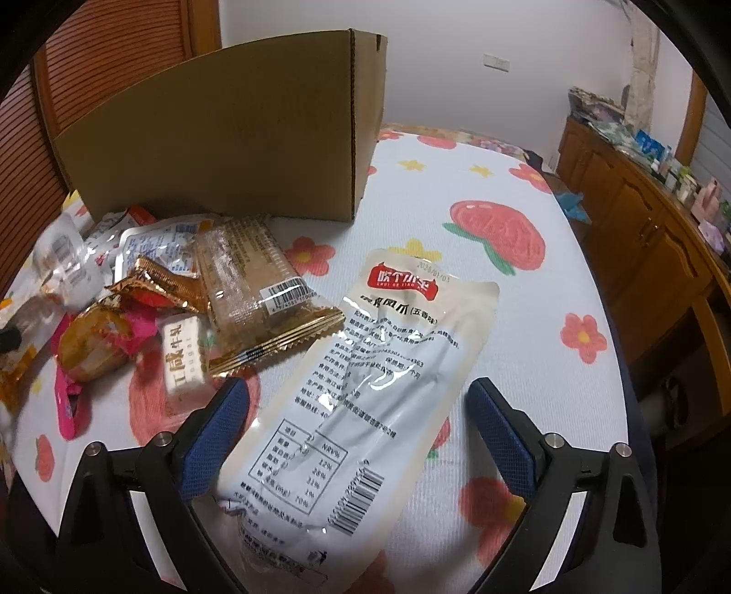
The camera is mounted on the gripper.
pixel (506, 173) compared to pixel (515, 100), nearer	pixel (506, 173)
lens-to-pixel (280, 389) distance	114 mm
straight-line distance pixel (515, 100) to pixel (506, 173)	1875 mm
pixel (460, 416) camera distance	108 mm
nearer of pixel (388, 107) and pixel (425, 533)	pixel (425, 533)
